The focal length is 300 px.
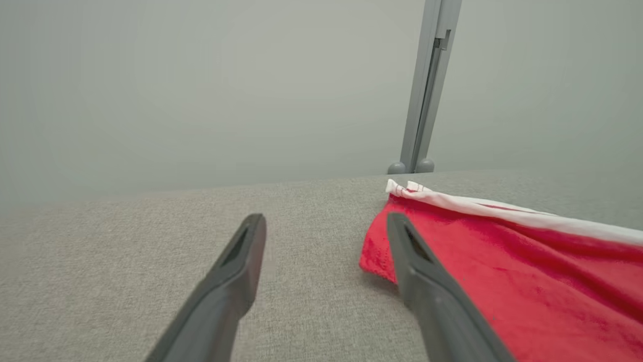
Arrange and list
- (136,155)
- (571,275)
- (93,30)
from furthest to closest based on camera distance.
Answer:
(136,155) > (93,30) > (571,275)

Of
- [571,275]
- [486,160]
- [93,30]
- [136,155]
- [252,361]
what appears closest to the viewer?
[252,361]

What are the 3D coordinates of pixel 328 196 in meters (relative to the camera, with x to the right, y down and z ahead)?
(0.007, 0.015, 0.306)

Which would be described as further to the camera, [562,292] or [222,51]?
[222,51]

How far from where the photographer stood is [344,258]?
0.738ft

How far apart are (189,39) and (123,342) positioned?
17.81 inches

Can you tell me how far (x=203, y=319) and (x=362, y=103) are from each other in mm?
553

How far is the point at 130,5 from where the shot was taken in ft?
1.46

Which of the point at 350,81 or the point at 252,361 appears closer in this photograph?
the point at 252,361

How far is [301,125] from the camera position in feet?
1.92

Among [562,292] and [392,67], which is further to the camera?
[392,67]

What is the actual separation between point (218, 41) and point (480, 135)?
1.814 feet

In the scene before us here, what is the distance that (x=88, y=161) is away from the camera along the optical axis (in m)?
0.55

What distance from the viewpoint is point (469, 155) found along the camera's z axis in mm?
676

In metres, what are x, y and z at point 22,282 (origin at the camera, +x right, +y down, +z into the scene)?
(-0.214, 0.073, 0.215)

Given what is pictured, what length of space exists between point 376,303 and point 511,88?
60.3cm

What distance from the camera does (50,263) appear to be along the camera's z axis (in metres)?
0.23

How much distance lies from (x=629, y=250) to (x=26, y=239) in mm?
472

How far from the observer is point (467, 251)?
220mm

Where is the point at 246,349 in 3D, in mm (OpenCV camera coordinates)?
(-41, 92, 166)

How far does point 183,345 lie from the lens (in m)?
0.06

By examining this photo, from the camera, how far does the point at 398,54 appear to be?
0.54 meters

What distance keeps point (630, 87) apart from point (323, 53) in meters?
0.68
